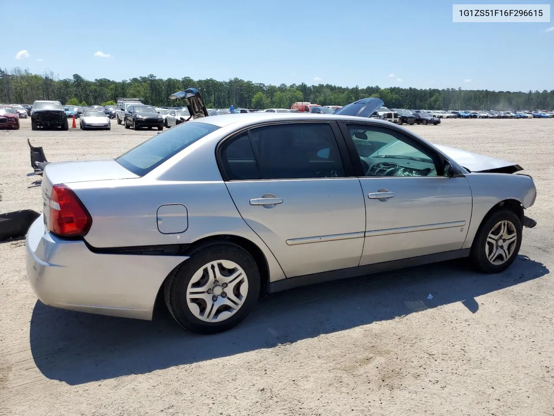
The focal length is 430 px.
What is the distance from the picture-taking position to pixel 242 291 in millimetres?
3254

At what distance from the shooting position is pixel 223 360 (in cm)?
294

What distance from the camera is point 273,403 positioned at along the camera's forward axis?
254 centimetres

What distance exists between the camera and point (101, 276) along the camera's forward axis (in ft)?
9.30

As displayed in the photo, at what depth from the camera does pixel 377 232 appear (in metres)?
3.69

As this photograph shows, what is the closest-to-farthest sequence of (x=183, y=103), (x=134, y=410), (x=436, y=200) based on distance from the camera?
(x=134, y=410), (x=436, y=200), (x=183, y=103)

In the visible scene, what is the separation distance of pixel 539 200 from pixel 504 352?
231 inches

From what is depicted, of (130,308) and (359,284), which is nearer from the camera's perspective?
(130,308)

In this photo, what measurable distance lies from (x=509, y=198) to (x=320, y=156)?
7.28 ft

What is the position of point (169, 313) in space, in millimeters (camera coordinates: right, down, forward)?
(-907, 896, 3605)

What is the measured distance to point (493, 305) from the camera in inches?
150

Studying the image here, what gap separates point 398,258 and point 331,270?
0.72 m

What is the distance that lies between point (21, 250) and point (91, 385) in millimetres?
2870

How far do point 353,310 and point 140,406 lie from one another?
190 cm

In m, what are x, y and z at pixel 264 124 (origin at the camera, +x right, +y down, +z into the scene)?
(-0.10, -0.68, 3.47)

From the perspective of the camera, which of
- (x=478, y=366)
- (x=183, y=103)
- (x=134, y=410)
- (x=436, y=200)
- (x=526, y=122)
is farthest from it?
(x=183, y=103)

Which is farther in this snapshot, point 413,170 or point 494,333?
point 413,170

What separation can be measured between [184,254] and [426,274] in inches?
107

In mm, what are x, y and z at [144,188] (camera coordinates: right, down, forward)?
(-909, -135, 2926)

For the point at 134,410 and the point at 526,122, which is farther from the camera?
the point at 526,122

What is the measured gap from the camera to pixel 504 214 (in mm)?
4406

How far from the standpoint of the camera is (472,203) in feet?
13.6

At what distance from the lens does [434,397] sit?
2.61m
